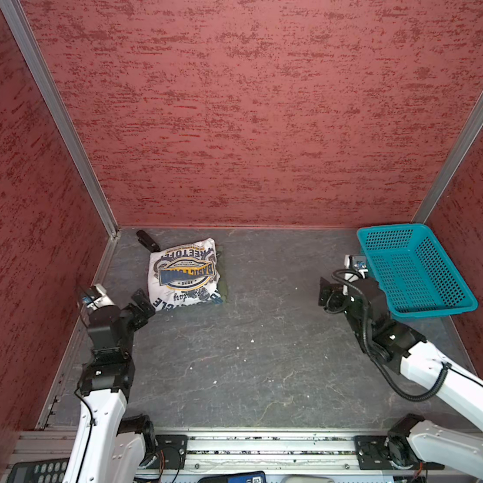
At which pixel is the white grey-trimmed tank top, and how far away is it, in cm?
(180, 274), 99.5 cm
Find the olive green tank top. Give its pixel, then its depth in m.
(219, 250), 1.132 m
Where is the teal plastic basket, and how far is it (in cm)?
(408, 262), 114.2 cm
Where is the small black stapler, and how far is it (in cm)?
(143, 238), 116.3 cm
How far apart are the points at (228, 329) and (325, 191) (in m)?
0.594
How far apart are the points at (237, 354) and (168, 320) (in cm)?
24.3
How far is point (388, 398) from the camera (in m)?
0.842
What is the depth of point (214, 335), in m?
0.954
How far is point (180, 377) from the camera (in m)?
0.870
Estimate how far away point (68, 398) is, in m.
0.835
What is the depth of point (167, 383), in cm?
86.1
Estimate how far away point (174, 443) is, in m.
0.757
